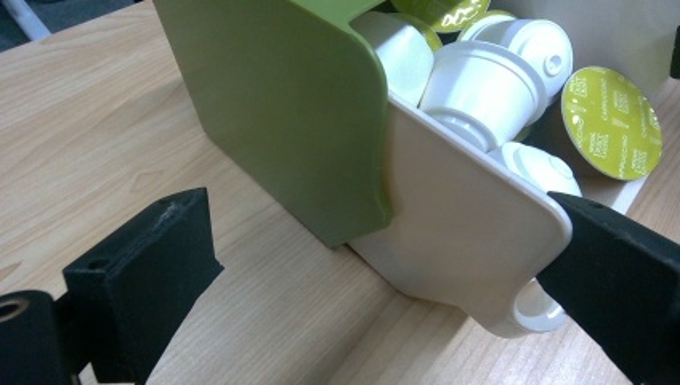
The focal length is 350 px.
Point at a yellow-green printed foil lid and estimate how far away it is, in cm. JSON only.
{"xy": [608, 111], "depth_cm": 15.5}
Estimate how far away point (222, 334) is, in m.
0.166
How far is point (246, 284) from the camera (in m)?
0.180
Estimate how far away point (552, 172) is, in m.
0.111
